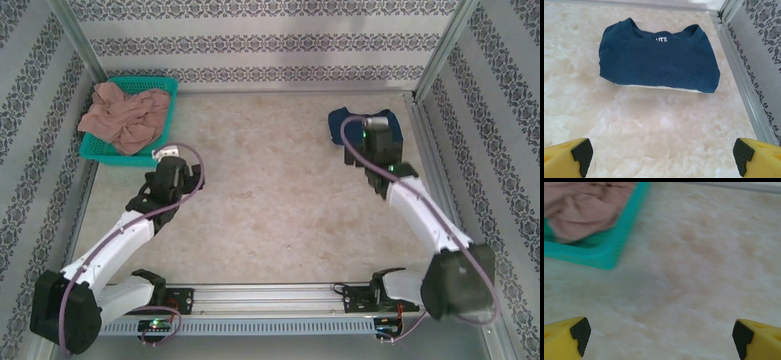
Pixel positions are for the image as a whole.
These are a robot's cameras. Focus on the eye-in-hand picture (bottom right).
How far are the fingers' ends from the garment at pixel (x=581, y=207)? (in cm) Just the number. 33.0
